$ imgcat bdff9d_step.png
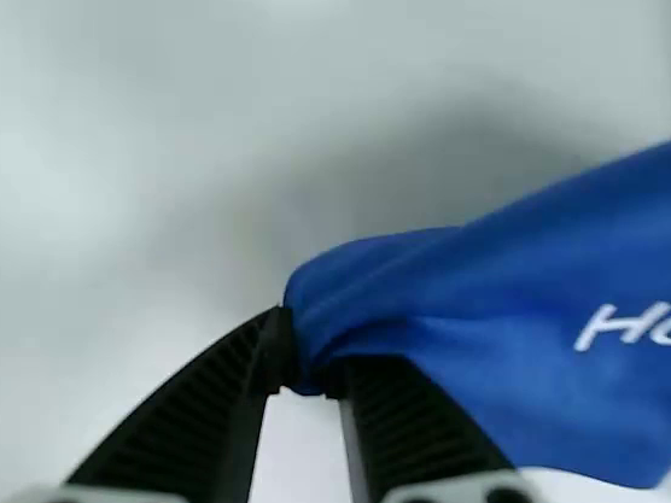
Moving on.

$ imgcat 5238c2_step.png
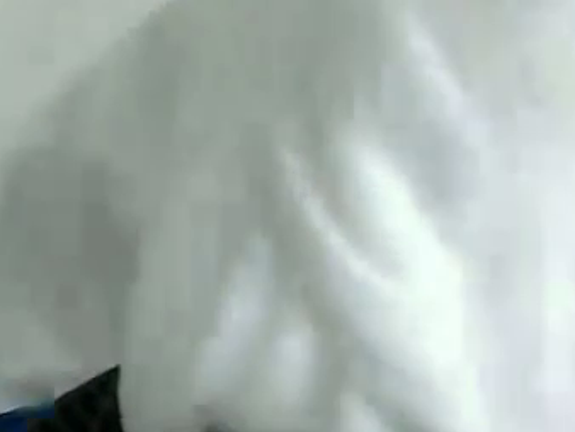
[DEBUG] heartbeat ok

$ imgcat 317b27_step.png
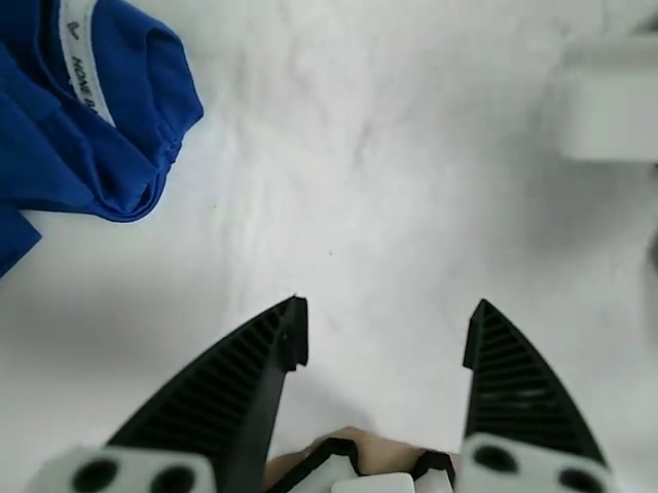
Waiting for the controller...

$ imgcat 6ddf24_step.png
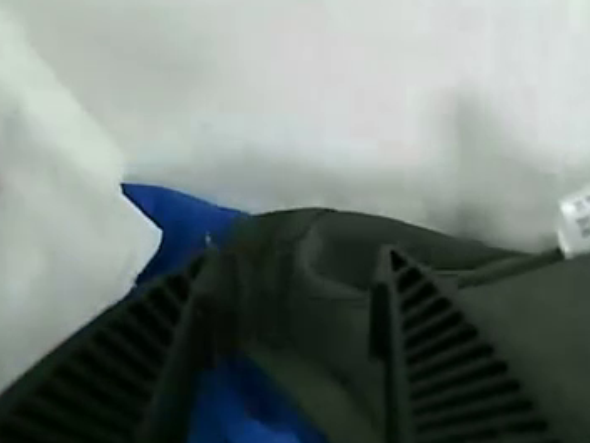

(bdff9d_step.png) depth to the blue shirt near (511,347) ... 12.8 cm.
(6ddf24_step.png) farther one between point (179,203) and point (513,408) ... Point (179,203).
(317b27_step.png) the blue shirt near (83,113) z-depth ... 16.5 cm.
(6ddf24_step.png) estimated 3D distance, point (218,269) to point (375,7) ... 8.0 cm.
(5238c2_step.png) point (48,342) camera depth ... 20.0 cm.
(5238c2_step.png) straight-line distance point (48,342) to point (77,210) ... 3.7 cm.
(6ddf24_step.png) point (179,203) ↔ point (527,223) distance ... 8.3 cm.
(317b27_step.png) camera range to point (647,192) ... 19.7 cm.
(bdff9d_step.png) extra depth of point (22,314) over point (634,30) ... 5.2 cm.
